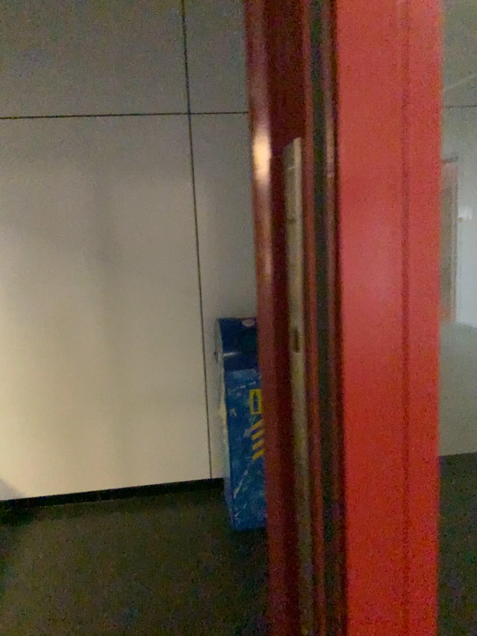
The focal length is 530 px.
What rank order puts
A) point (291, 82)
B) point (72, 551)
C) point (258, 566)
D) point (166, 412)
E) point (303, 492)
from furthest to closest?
point (166, 412) → point (72, 551) → point (258, 566) → point (303, 492) → point (291, 82)

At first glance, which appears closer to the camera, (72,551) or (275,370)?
(275,370)

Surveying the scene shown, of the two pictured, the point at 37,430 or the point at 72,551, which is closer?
the point at 72,551

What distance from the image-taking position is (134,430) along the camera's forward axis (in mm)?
3062

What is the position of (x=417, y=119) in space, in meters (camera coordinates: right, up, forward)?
(0.09, 0.10, 0.27)

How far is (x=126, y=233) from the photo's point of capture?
2.89 metres

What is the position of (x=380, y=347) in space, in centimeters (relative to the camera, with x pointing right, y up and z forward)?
(8, -2, 29)

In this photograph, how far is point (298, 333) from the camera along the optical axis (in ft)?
1.04

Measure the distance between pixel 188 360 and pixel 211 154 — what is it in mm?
1154

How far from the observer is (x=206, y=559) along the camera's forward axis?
246 centimetres

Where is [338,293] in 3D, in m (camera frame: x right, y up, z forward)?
(0.05, 0.01, 0.29)

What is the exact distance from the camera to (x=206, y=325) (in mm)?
3025

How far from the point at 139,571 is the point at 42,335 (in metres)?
1.33

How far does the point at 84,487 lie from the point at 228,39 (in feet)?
8.53

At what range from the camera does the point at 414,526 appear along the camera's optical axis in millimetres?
297

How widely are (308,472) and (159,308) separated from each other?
269 cm

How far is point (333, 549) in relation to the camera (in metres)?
0.31

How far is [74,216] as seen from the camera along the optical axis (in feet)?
9.35

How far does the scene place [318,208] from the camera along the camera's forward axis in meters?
0.29

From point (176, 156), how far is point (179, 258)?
0.55 m

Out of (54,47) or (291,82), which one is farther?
(54,47)

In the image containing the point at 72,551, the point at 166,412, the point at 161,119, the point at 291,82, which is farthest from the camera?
the point at 166,412

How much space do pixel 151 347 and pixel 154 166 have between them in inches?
39.3
